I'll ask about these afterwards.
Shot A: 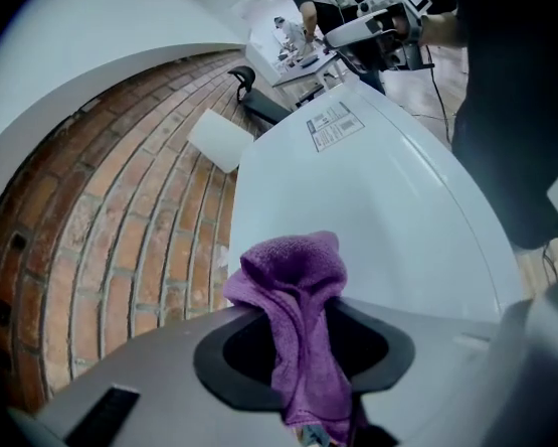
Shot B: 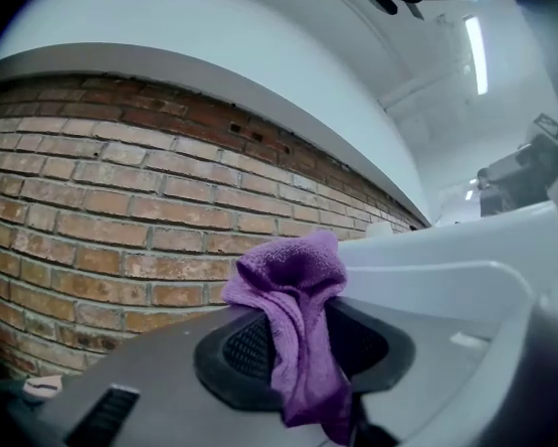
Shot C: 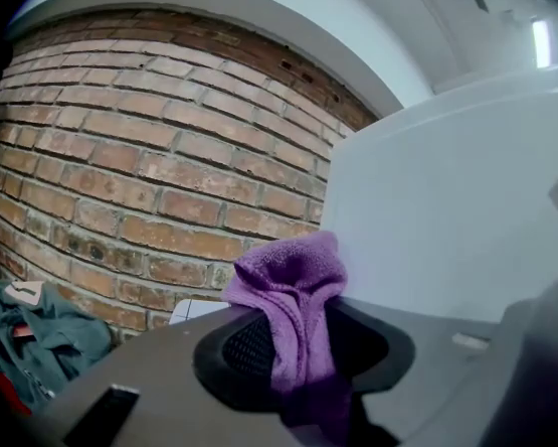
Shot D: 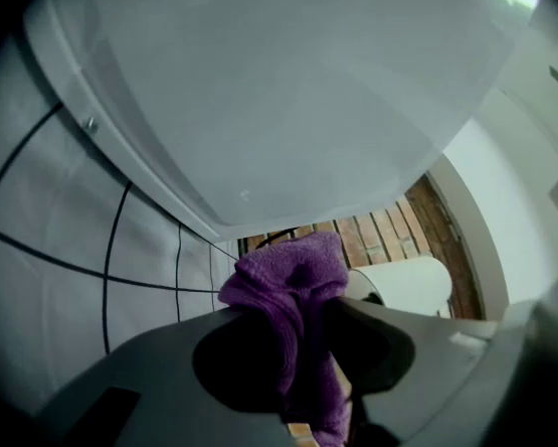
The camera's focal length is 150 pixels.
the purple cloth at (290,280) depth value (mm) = 86
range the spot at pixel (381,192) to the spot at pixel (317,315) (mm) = 141
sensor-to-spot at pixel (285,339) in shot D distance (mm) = 75
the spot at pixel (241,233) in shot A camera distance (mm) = 229
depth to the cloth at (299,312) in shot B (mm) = 86
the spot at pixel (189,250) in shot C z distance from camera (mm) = 262
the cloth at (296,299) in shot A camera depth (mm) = 84
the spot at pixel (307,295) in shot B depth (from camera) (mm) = 93
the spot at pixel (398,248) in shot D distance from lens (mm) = 342
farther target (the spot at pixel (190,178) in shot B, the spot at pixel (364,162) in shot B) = spot at pixel (364,162) in shot B
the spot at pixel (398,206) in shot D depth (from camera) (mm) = 394
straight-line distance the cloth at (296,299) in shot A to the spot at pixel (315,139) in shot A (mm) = 202
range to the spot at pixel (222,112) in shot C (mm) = 280
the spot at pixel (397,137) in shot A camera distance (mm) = 116
